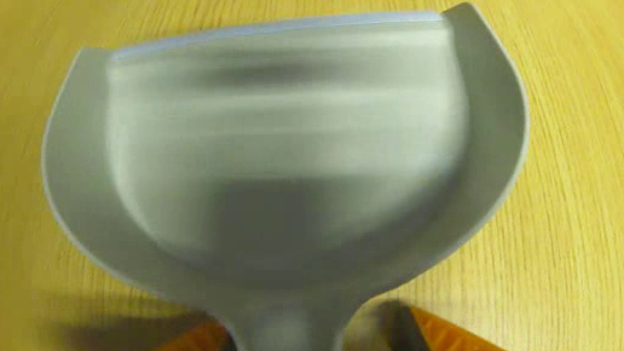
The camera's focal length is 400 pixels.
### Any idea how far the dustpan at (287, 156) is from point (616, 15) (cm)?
28.0 centimeters

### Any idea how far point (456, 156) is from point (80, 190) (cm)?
16.2 centimeters

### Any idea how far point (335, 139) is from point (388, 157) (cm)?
2.5 centimeters

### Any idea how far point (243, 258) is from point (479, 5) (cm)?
21.5 centimeters

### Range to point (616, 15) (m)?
0.206 meters

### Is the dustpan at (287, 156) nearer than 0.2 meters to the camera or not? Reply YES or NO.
YES

